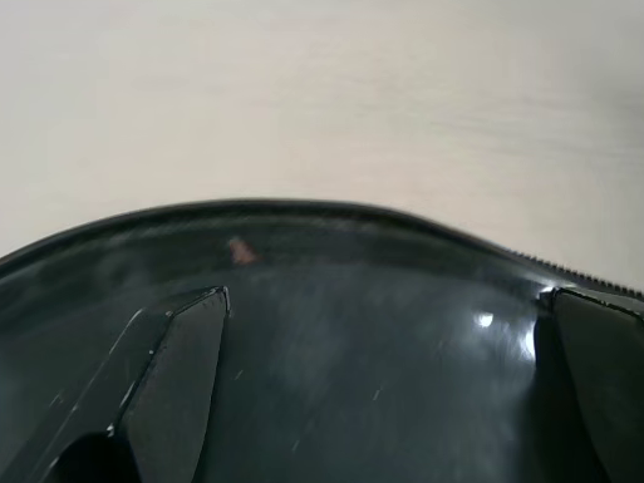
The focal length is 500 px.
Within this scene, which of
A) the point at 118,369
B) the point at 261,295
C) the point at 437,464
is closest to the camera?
the point at 118,369

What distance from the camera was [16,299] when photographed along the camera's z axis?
11.4cm

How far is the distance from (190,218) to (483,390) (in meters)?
0.081

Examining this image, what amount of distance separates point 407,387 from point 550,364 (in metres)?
0.030

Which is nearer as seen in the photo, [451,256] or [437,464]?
[437,464]

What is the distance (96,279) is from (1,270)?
24mm

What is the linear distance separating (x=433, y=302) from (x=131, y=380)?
2.61 inches

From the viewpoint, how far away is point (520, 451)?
88 mm

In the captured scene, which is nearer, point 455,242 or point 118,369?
point 118,369

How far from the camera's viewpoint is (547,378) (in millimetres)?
96

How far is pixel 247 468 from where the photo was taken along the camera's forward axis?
8.8 centimetres

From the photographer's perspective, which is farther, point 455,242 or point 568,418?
point 455,242

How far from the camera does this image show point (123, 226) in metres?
0.126

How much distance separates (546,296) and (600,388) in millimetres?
29

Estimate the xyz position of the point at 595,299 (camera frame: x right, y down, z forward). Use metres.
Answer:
(0.050, 0.010, 0.085)

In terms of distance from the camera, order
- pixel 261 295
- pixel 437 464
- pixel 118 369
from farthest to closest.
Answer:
pixel 261 295 > pixel 437 464 > pixel 118 369

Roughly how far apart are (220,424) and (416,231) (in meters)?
0.063

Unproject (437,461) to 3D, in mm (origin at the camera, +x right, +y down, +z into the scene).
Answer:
(21, 41, 88)

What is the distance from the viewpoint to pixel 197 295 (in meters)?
0.092

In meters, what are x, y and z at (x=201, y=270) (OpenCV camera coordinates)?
(-0.028, 0.007, 0.116)

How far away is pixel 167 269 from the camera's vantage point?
117 mm

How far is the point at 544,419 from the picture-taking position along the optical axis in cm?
9.1

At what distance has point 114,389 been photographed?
6.3 cm
